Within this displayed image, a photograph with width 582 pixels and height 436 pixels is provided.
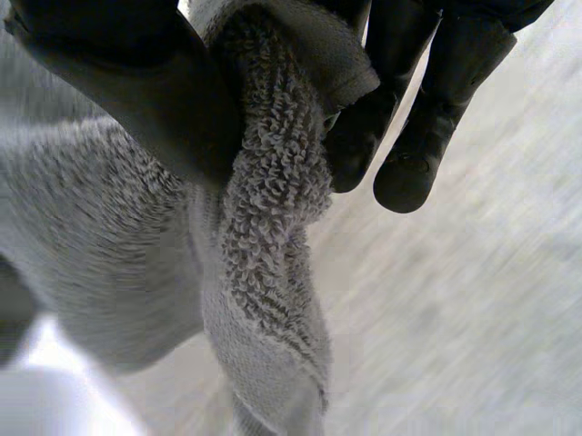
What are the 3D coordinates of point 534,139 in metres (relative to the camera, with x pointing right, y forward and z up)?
(0.379, 0.545, 0.116)

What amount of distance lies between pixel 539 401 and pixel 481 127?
399 mm

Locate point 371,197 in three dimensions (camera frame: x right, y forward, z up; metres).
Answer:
(0.139, 0.594, 0.029)

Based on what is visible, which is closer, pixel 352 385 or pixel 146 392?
pixel 352 385

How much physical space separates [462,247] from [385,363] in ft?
0.652

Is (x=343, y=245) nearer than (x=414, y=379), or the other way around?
(x=414, y=379)

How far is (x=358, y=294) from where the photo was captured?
1.754 ft

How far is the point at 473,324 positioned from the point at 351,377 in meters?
0.178

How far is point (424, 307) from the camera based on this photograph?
499 millimetres

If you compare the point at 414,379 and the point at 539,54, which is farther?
the point at 539,54

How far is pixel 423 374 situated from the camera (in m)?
0.466

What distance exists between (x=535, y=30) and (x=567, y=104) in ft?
0.552

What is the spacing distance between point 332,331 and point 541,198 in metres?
0.356

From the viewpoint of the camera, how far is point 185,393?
1.824 ft

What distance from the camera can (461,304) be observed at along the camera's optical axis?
485mm

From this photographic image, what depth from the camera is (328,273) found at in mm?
563

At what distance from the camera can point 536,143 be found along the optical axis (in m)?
0.541

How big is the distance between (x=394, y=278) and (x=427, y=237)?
3.17 inches

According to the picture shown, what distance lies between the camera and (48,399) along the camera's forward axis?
479mm

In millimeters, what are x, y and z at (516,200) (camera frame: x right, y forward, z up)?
(334, 517, 22)

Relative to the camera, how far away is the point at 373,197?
59.3 cm
